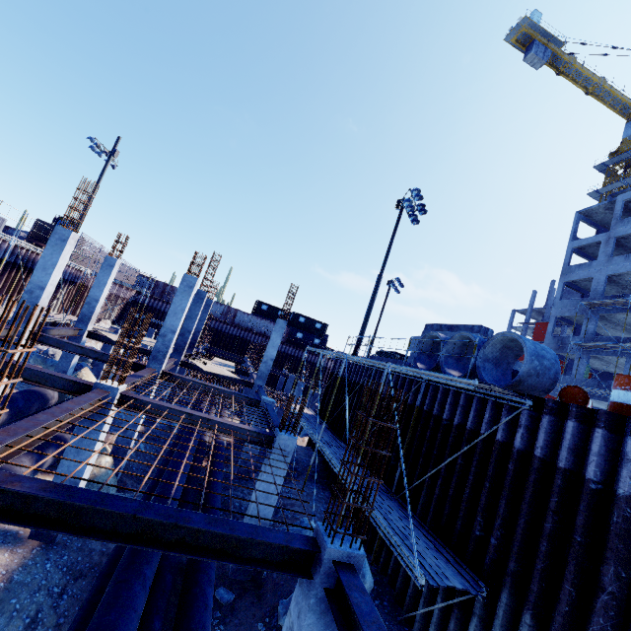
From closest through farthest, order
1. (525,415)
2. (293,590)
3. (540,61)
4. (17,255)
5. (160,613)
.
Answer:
1. (160,613)
2. (525,415)
3. (293,590)
4. (17,255)
5. (540,61)

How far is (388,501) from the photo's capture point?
31.4 feet

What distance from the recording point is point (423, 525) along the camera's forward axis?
8.55m

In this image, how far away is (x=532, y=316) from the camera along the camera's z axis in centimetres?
6950

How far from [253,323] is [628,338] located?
40.1 meters

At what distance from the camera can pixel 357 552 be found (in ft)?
14.5

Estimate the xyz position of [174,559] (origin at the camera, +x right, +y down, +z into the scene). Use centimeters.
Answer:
(-317, 547, 707)

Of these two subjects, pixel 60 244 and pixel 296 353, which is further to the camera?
pixel 296 353

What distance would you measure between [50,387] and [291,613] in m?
7.66

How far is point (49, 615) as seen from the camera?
638 cm

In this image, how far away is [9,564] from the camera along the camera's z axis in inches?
265

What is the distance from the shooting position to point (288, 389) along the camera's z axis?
34.3 m

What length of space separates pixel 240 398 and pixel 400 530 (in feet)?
27.6

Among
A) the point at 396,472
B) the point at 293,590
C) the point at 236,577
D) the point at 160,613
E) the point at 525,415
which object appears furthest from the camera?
the point at 396,472

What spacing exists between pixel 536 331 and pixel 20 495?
72.5 metres

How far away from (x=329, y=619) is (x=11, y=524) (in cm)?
411

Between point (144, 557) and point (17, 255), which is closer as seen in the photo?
point (144, 557)

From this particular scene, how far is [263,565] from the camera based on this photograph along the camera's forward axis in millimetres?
4297

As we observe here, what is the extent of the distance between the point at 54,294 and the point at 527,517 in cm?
2977

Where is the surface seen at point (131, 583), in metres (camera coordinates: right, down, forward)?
(-3.08, 4.48, 5.28)

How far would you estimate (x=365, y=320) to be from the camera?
796 inches

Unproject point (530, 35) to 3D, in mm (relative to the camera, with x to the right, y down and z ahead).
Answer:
(27505, -35813, 40281)

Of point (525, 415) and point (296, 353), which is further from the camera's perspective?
point (296, 353)
